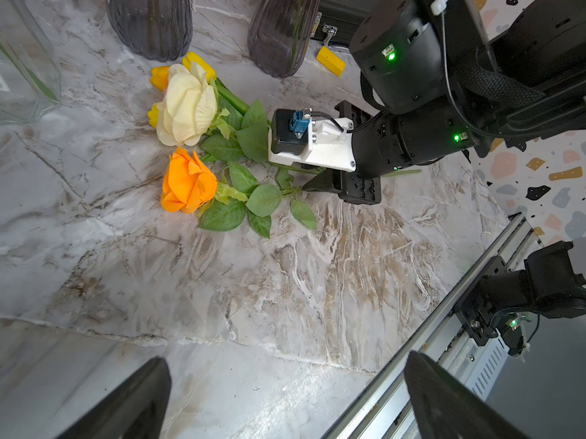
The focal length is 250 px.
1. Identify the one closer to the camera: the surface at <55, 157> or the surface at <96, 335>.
The surface at <96, 335>
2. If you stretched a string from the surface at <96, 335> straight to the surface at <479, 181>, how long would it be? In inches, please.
30.3 inches
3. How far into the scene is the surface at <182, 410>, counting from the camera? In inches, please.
8.5 inches
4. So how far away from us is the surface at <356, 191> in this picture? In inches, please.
10.6 inches
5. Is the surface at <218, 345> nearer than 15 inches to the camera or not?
Yep
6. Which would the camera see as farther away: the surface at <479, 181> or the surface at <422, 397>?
The surface at <479, 181>
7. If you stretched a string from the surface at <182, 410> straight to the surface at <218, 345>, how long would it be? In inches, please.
2.3 inches
